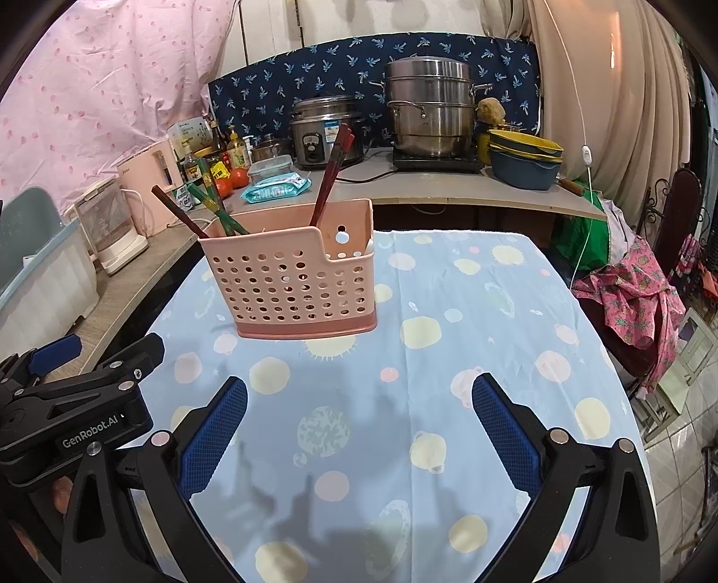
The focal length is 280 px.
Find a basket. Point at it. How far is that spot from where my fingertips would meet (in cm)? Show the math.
Where the fingertips would meet: at (363, 378), depth ≈ 12.9 cm
Basket: at (290, 280), depth ≈ 28.4 cm
Ahead = object depth − fingertip depth = 28.4 − 12.9 = 15.5 cm
Right of the fingertips ≈ -7.4 cm
Down from the fingertips ≈ -5.8 cm
Total distance = √(ahead² + right² + down²) = √(15.5² + (-7.4)² + (-5.8)²) = 18.1 cm
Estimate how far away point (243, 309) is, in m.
0.32
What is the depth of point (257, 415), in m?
0.26
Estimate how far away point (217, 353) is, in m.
0.32
